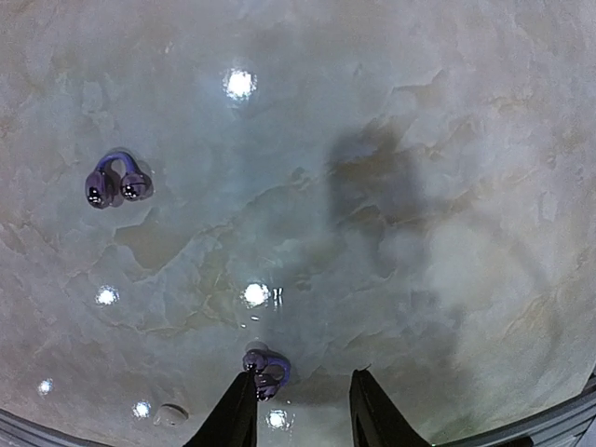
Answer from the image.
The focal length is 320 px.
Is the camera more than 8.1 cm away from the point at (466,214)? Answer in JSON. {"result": true}
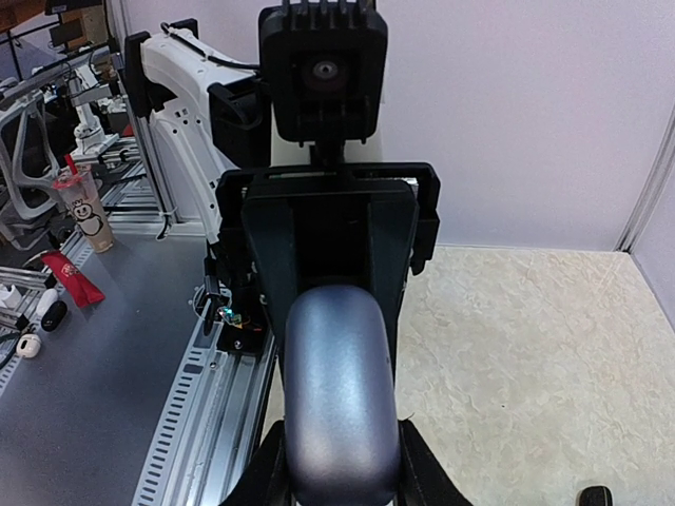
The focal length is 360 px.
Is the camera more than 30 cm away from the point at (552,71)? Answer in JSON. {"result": true}
